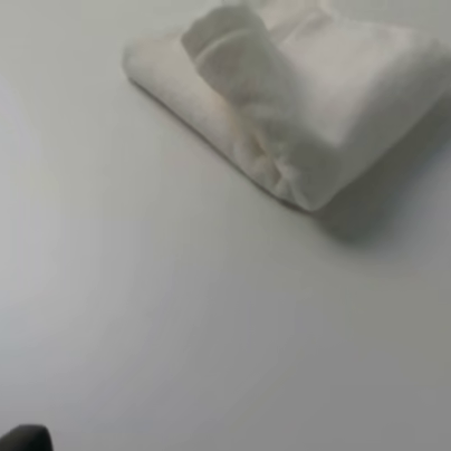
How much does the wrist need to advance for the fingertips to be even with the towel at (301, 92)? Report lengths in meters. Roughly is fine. 0.37 meters along the approach axis.
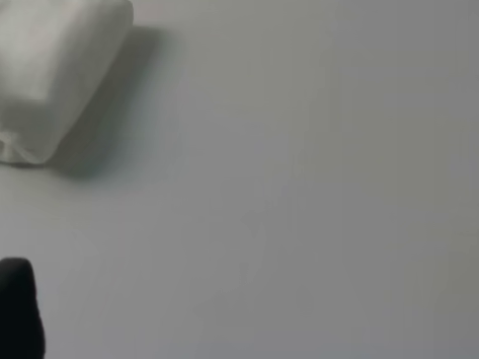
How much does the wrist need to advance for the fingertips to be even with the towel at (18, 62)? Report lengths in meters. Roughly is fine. 0.36 meters along the approach axis.
